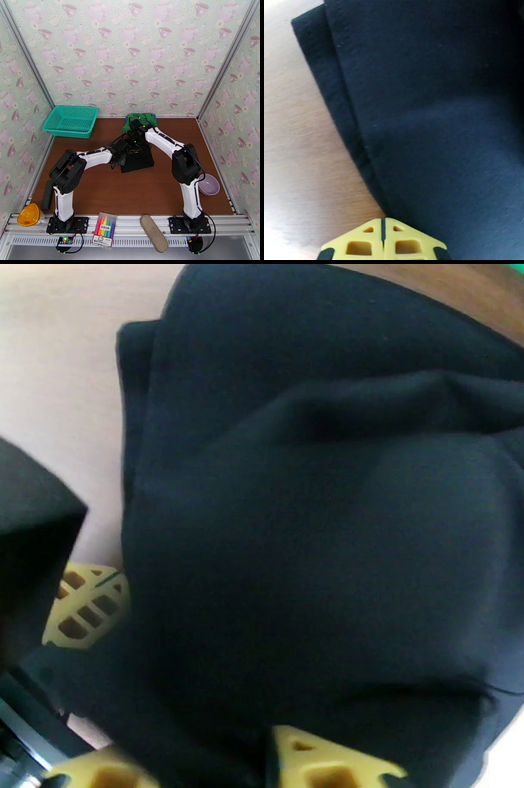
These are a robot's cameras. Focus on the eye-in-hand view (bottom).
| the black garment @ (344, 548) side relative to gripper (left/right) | right |
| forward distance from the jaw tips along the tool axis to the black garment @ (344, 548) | 4.8 centimetres |
